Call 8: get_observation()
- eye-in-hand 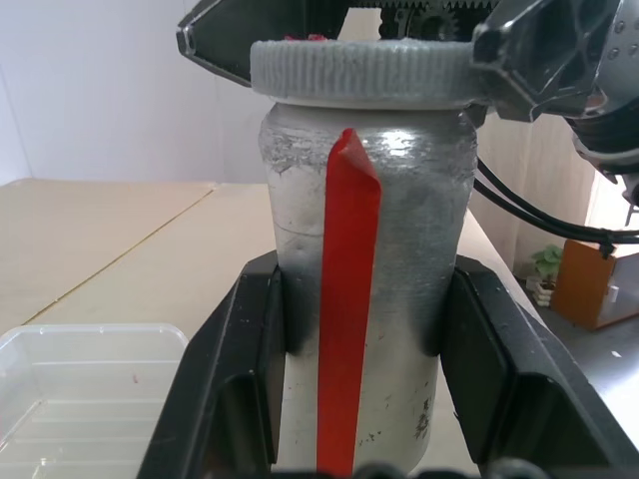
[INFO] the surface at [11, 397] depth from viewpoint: 22.8 cm
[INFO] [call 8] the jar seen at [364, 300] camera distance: 7.2 cm
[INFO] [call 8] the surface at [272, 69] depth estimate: 6.5 cm
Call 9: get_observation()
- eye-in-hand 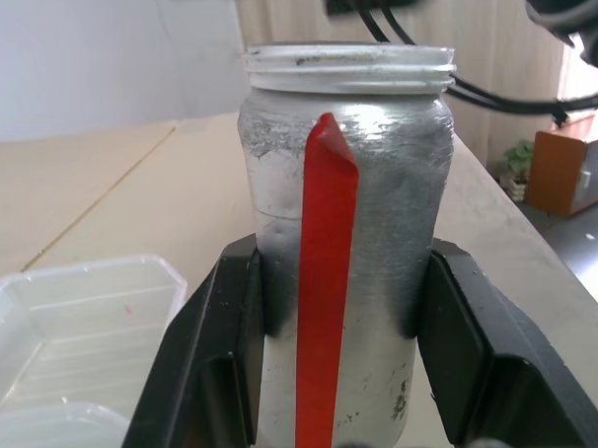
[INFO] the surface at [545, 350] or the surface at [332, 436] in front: The surface at [545, 350]
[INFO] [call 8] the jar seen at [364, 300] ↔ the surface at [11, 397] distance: 25.9 cm
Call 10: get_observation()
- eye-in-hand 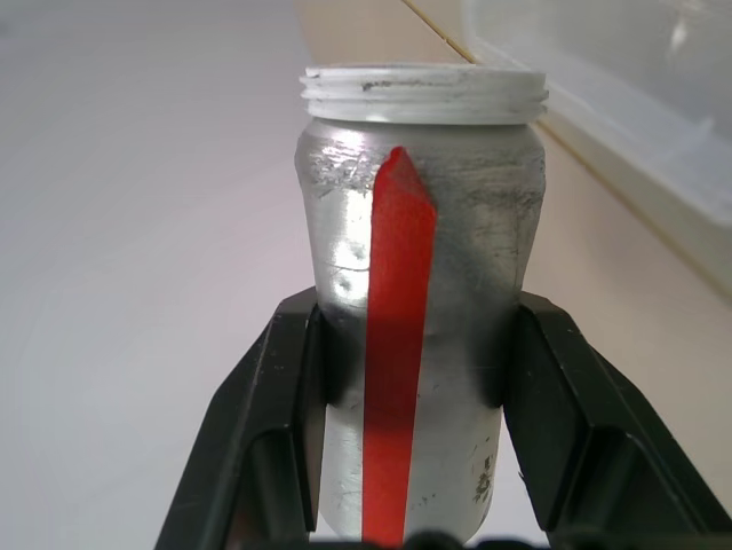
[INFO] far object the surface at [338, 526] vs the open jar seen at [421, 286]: The surface at [338, 526]
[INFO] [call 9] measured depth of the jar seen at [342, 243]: 6.8 cm
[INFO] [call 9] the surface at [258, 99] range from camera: 7.4 cm
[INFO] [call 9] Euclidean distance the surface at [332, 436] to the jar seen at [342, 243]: 5.3 cm
